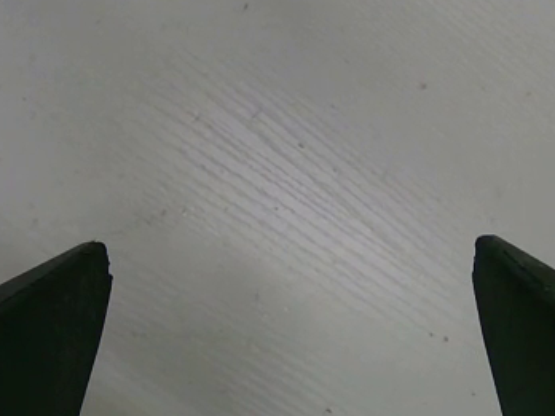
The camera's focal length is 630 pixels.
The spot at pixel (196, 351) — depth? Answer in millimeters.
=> 253
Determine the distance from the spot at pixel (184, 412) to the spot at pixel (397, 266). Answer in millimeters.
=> 105
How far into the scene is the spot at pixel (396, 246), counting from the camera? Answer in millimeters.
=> 273
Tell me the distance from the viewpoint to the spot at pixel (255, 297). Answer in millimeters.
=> 259
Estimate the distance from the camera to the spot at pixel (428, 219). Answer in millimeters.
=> 277
